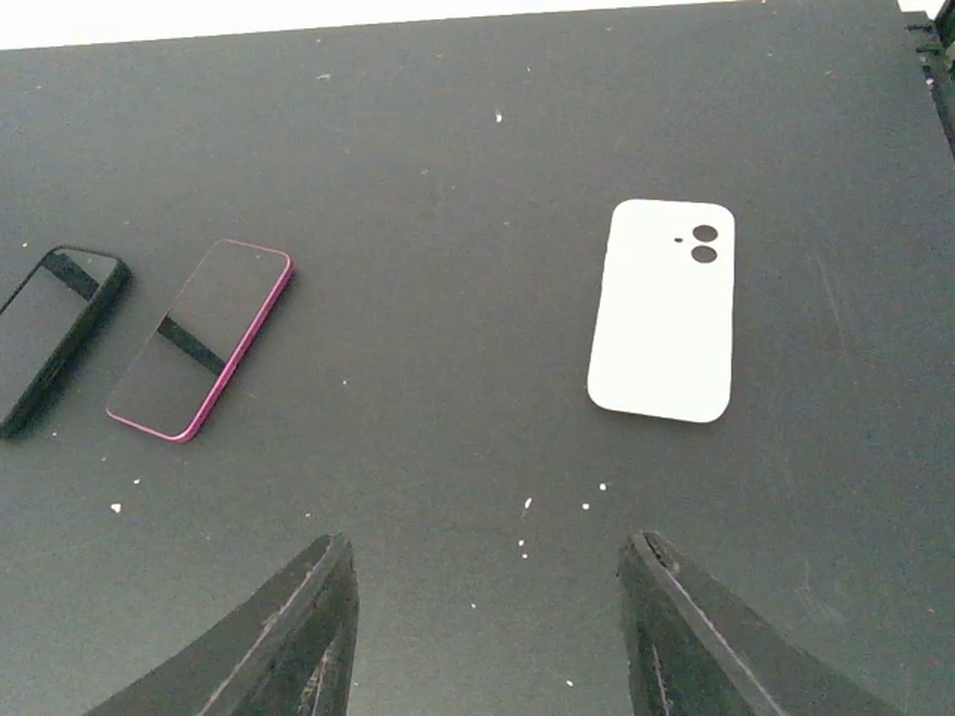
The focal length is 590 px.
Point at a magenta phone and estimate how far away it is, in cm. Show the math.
Pixel: (164, 396)
Edge pixels: (143, 430), (254, 247)
Span in pixels = √((254 - 143)² + (430 - 247)²) = 214 px
Real span ≈ 15.0 cm
Distance = focal length × real span / span in pixels = 590 × 15.0 / 214 = 41.4 cm
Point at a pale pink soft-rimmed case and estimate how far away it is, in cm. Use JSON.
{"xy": [200, 416], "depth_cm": 36.4}
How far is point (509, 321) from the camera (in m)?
0.369
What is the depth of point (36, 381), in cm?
39.4
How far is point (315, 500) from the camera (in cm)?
33.0
